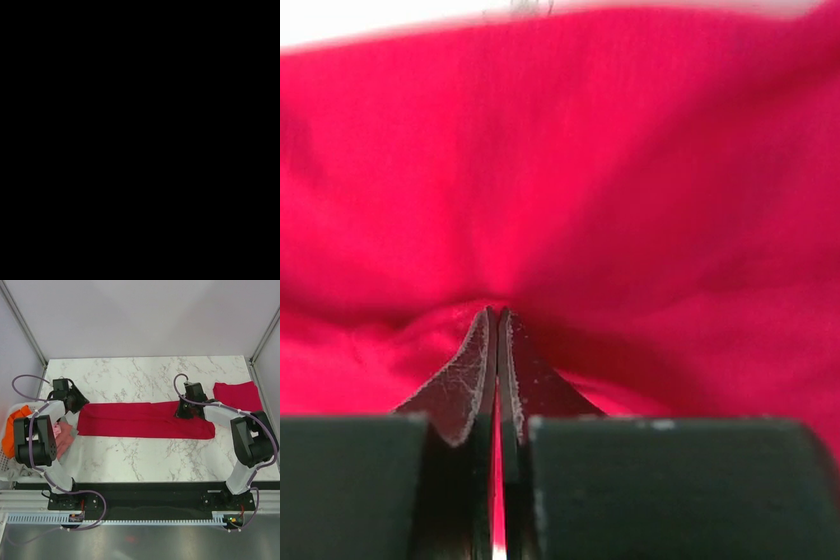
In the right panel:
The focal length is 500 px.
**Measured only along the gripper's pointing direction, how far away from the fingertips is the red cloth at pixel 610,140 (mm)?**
31 millimeters

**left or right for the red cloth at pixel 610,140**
Right

